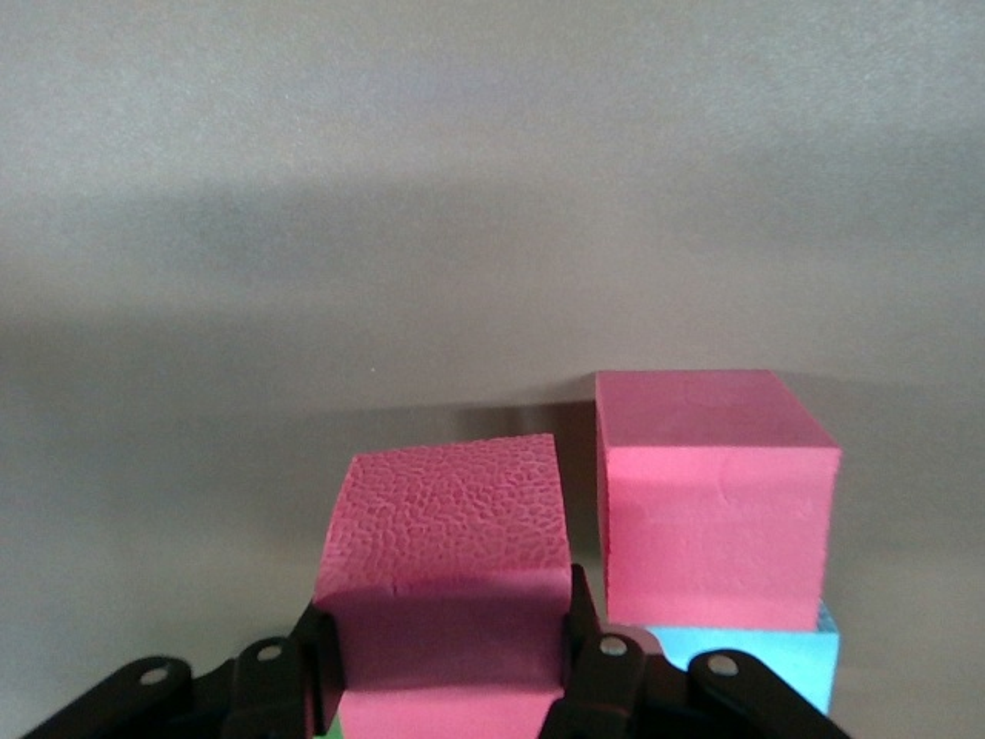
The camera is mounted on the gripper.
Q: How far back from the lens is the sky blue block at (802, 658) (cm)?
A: 17.5 centimeters
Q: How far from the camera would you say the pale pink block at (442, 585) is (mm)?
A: 131 millimeters
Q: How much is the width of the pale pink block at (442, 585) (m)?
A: 0.058 meters
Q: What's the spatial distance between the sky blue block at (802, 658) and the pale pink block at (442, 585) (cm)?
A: 11.7 centimeters
